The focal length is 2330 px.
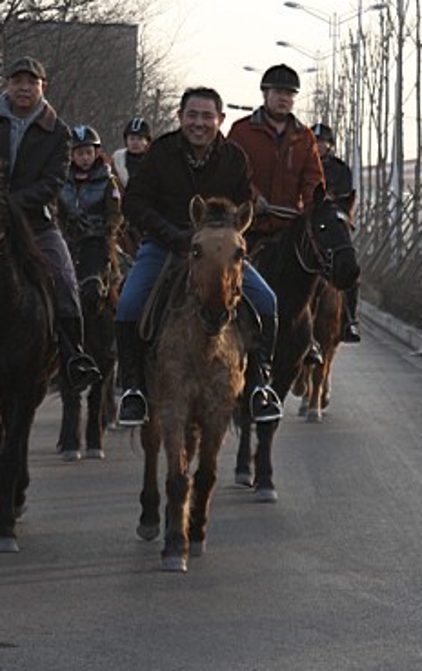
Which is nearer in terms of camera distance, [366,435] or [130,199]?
[130,199]

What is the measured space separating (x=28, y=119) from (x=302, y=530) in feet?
8.57

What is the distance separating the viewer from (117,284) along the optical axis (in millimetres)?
16460

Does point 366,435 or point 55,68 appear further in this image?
point 55,68

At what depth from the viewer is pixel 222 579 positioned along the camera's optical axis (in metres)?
10.6

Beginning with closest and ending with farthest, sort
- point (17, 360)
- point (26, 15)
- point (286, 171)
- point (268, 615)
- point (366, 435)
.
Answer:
point (268, 615), point (17, 360), point (286, 171), point (366, 435), point (26, 15)

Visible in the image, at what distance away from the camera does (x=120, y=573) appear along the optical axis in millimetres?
10627

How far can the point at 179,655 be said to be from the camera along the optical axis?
8.66m

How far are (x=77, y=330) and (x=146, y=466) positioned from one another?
875 millimetres

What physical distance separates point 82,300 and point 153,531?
453cm

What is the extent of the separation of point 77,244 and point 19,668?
325 inches

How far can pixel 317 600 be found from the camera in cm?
996

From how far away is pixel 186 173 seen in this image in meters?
11.8

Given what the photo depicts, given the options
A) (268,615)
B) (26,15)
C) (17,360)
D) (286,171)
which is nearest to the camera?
(268,615)

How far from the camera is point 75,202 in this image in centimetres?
1650

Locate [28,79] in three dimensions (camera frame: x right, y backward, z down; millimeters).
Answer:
(-968, -12285, -1357)

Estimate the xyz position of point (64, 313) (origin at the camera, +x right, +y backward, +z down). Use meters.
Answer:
(-0.76, -12.07, -0.11)

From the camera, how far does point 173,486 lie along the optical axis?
10915mm

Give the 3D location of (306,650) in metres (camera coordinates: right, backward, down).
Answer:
(0.36, -8.82, 1.19)

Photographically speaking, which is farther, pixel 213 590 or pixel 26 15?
pixel 26 15

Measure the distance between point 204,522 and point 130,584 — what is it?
1039mm

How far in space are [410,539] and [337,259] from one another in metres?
2.53

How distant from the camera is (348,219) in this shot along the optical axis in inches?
578
